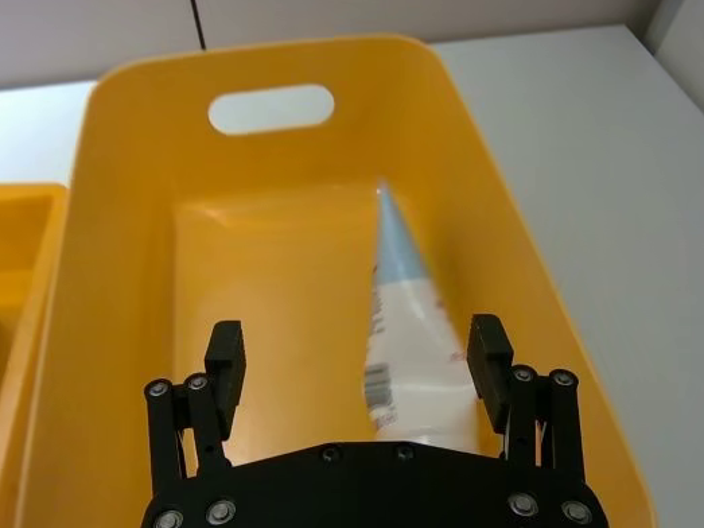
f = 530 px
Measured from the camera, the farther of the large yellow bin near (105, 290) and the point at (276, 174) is the point at (276, 174).
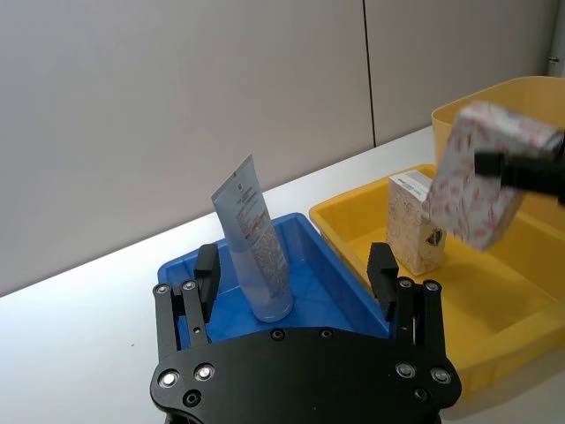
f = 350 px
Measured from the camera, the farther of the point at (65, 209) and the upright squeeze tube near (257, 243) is the point at (65, 209).
